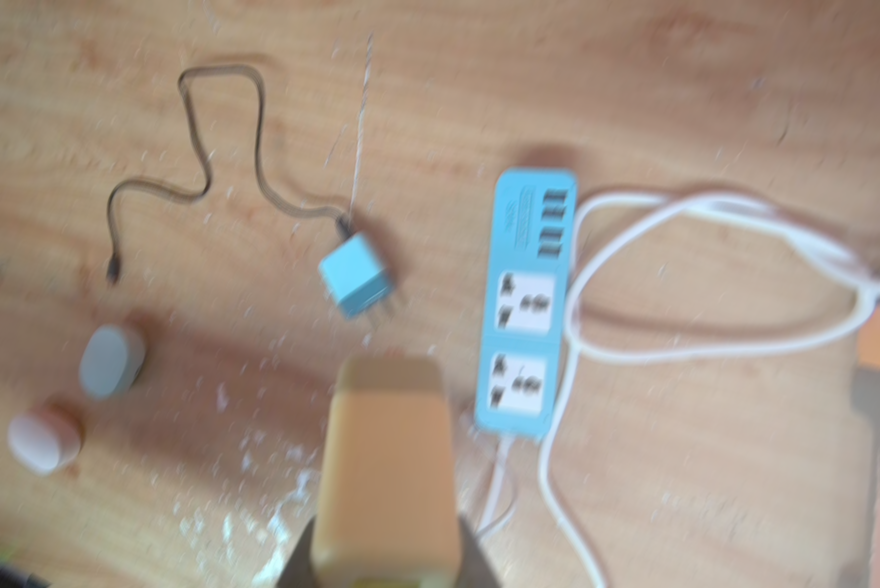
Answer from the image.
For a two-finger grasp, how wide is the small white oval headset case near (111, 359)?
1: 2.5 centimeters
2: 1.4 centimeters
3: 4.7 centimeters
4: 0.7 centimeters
3: 4.7 centimeters
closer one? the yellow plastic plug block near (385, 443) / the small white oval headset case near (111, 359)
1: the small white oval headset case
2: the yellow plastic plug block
2: the yellow plastic plug block
